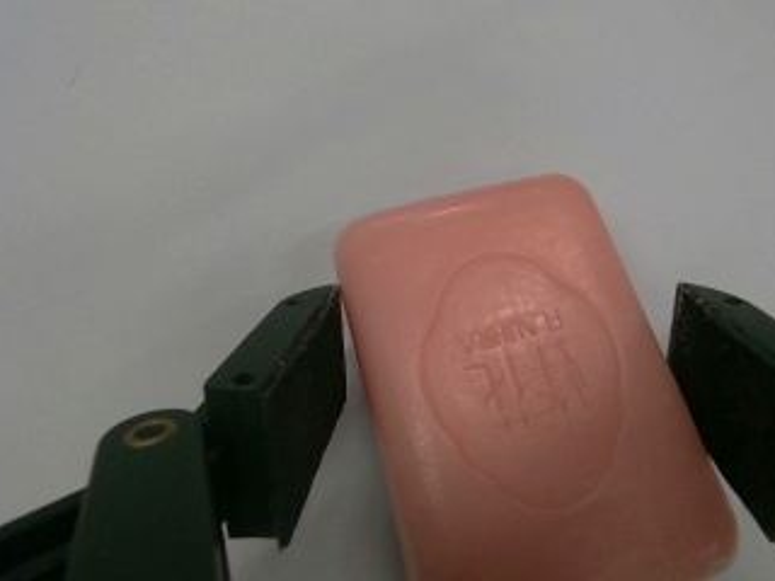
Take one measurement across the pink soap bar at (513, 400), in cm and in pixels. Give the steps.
Real span ≈ 5.0 cm
Edges: (380, 432), (665, 365)
Span in the image = √((665 − 380)² + (432 − 365)²) = 293 px
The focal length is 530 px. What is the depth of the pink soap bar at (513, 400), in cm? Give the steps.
Distance from the camera = focal length × real span ÷ span in the image = 530 × 5.0 ÷ 293 = 9.0 cm
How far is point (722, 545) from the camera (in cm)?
7.2
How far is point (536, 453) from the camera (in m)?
0.084
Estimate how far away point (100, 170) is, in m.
0.133
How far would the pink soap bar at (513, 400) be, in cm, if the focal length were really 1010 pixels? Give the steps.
Distance from the camera = focal length × real span ÷ span in the image = 1010 × 5.0 ÷ 293 = 17.2 cm
